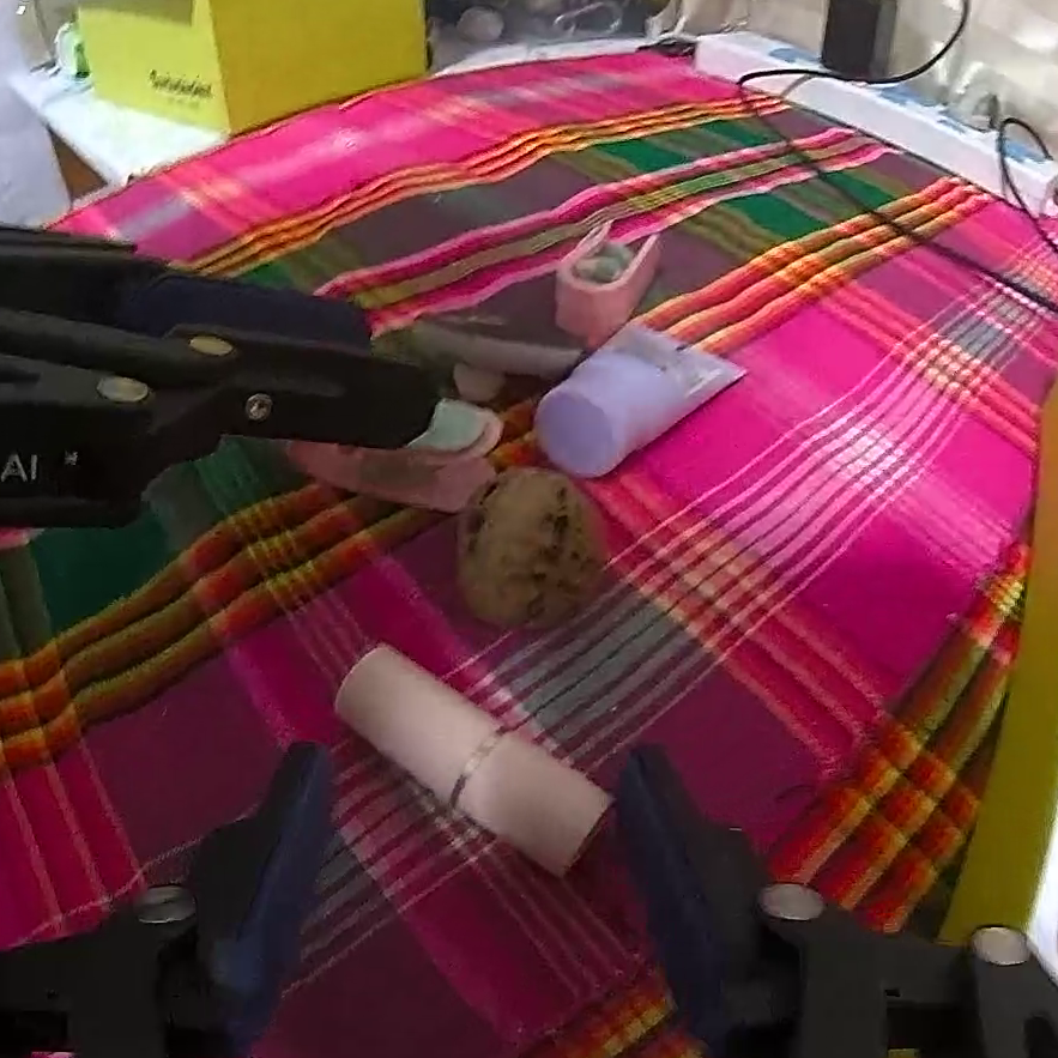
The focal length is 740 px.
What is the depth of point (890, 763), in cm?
12.7
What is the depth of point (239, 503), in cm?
17.3
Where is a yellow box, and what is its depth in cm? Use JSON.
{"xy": [243, 50], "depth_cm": 30.7}
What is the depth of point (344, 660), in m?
0.147
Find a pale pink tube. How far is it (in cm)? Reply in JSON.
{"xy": [489, 775], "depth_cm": 11.7}
